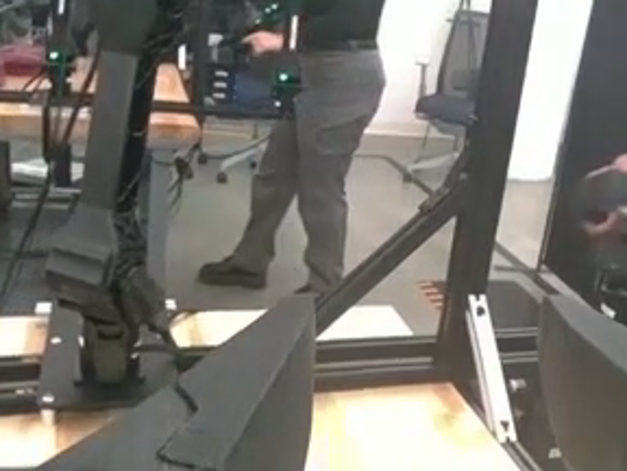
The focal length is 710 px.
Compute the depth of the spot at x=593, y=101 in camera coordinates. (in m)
about 2.977 meters
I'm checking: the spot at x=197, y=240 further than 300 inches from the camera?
no
